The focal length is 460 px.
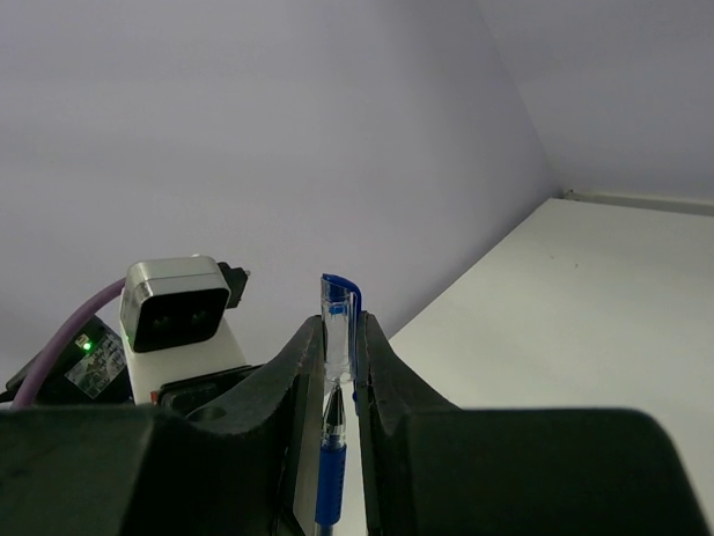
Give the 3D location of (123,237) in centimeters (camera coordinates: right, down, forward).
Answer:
(-31.8, -4.1, 61.9)

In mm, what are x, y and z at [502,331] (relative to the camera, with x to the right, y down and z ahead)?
(203, 88, 635)

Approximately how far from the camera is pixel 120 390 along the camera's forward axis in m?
0.255

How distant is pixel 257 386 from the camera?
9.0cm

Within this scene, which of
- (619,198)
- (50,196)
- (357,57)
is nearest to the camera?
(50,196)

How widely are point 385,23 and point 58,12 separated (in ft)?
1.393

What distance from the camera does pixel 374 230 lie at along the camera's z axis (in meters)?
0.746

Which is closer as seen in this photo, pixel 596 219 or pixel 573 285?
pixel 573 285

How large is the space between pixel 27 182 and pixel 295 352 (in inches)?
24.12

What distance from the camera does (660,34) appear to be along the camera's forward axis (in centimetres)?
52.1

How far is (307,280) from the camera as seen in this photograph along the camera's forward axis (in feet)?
2.381

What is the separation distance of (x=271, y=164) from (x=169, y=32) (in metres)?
0.209

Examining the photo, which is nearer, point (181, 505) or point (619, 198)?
point (181, 505)

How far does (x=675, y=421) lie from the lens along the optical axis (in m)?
0.410

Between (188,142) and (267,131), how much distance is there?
0.111m

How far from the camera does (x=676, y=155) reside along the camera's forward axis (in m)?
0.608

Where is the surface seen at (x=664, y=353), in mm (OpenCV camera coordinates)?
(320, 89, 469)

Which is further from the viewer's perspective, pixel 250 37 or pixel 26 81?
pixel 250 37

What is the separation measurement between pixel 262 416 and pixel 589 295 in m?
0.611

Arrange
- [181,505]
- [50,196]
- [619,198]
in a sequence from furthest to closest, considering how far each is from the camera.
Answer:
[619,198]
[50,196]
[181,505]

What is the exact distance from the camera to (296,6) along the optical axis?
0.629 metres

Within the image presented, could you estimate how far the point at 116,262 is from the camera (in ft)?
2.046

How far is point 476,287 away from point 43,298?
2.064ft
